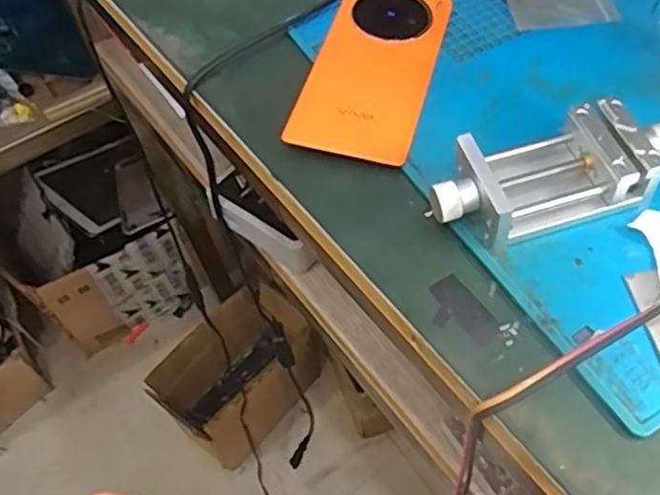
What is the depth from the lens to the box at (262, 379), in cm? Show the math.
Opposite edges: (296, 307), (180, 427)
Real size across the line of sight ≈ 26.0 cm
Apparent size = sqrt((296 - 180)^2 + (427 - 307)^2) = 167 px
Focal length ≈ 670 px
Depth = focal length * real size / apparent size = 670 * 26.0 / 167 = 104.3 cm
